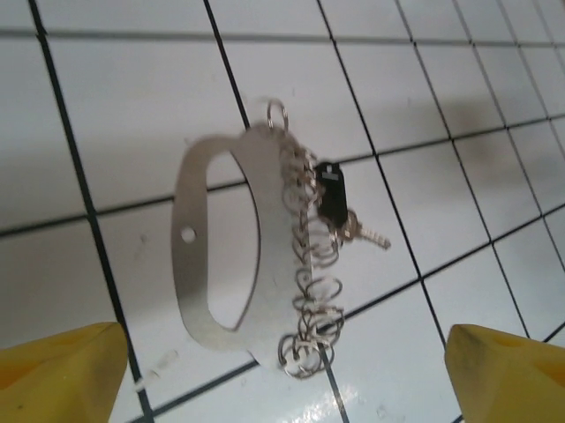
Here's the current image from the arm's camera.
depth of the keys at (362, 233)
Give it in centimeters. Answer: 24.6 cm.
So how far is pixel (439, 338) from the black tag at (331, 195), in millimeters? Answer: 134 mm.
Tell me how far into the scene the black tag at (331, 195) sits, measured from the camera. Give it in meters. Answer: 0.239 m.
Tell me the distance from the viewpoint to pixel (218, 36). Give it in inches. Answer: 9.1 in.
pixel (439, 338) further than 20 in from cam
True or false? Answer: False.
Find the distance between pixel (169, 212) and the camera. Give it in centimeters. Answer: 18.9 cm.
